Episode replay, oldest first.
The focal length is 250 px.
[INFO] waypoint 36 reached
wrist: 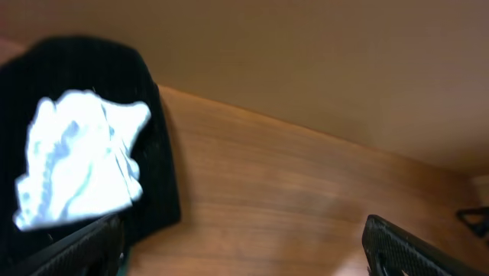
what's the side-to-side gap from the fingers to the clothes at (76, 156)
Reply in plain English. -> Roughly 0.186 metres left for the clothes at (76, 156).
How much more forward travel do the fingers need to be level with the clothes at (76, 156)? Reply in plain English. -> 0.165 metres ahead.
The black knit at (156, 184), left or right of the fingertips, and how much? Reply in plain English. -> 0.115 metres left.
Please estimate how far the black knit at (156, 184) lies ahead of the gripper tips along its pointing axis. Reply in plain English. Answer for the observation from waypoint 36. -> About 0.196 metres.
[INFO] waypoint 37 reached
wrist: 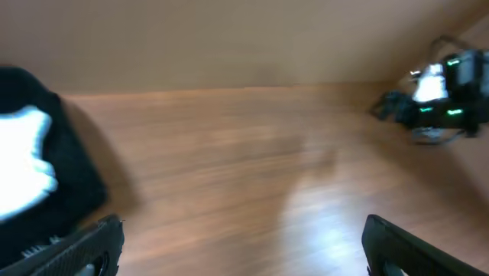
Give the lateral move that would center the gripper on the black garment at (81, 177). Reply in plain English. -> For the black garment at (81, 177): 0.236 metres left.
